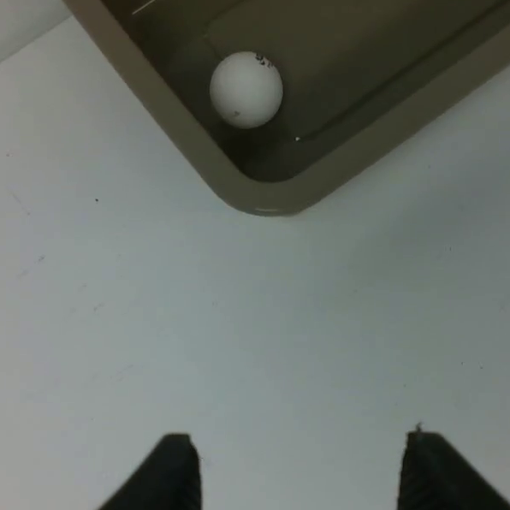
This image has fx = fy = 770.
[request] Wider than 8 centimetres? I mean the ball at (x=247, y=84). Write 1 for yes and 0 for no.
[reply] 0
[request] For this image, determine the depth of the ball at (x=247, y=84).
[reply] 40.7 centimetres
